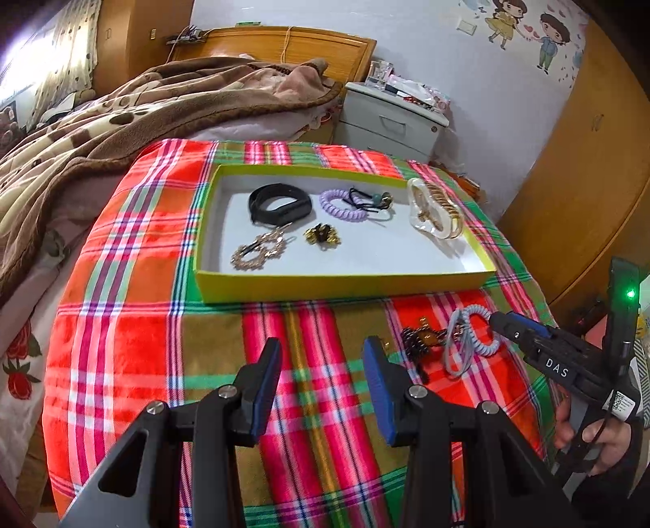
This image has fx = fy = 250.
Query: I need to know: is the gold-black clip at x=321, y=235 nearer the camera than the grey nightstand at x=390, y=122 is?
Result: Yep
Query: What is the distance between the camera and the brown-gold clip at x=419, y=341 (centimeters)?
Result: That's 15.7 cm.
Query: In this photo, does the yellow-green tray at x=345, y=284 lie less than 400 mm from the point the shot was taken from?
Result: Yep
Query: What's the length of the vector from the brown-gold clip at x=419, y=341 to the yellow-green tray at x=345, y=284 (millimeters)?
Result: I'd say 65 mm.
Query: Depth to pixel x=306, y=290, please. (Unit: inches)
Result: Looks like 6.7 in.
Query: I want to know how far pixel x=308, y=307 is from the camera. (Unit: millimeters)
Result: It's 181 mm away.
